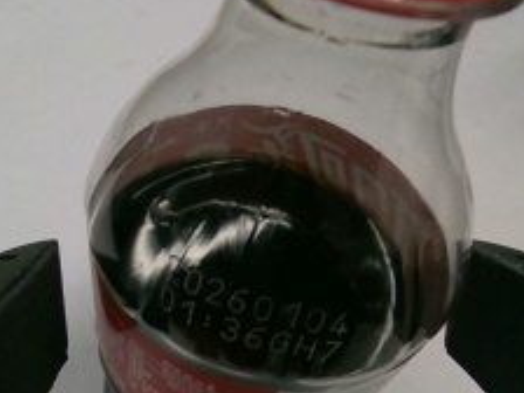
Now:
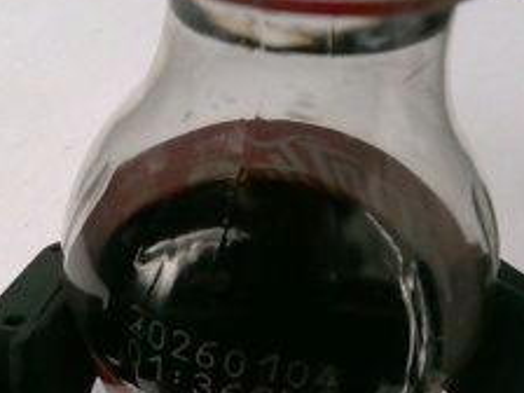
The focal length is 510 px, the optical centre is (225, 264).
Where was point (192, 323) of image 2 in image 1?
moved
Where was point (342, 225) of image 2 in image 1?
moved
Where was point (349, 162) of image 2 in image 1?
moved
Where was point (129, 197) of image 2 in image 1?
moved
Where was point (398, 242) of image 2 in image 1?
moved
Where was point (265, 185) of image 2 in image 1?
moved
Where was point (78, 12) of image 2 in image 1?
out of view
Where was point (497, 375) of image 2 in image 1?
on the gripper
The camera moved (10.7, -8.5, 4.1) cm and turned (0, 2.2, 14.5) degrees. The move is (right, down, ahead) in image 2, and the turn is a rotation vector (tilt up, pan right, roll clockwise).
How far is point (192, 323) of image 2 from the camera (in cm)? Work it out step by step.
Same point in image 1: it moved, so can't triangulate
Depth by eye ≈ 6.9 cm
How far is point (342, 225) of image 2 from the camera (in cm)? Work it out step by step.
Same point in image 1: it moved, so can't triangulate
Depth by eye ≈ 6.7 cm
